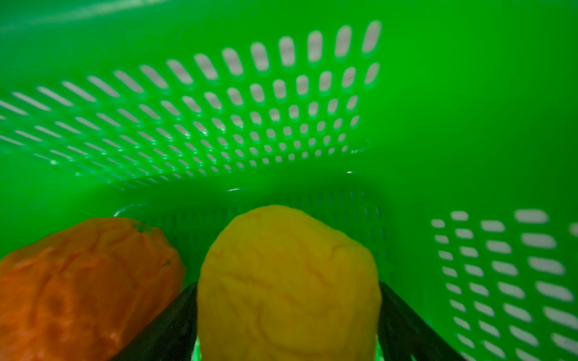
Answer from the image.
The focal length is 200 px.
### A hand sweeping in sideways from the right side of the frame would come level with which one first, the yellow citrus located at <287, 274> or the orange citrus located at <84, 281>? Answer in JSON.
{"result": "the yellow citrus"}

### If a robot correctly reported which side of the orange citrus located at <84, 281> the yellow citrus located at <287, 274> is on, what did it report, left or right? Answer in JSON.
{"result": "right"}

